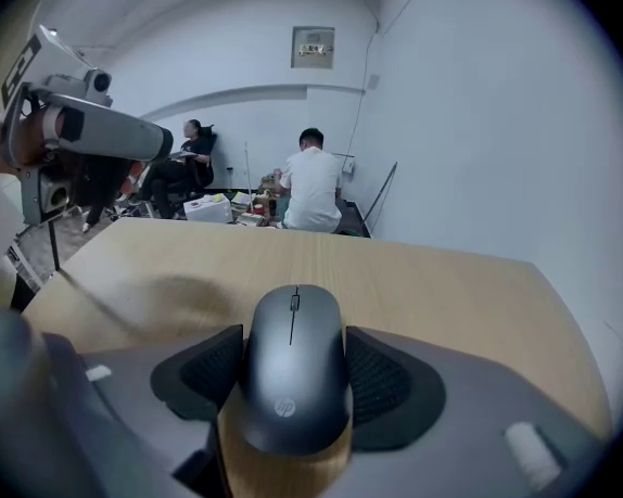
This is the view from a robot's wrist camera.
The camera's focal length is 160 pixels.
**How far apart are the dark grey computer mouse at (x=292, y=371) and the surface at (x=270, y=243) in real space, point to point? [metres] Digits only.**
0.164

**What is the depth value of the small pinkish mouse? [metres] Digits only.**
small pinkish mouse not found

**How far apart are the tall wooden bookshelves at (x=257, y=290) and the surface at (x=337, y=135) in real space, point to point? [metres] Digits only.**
no tall wooden bookshelves in view

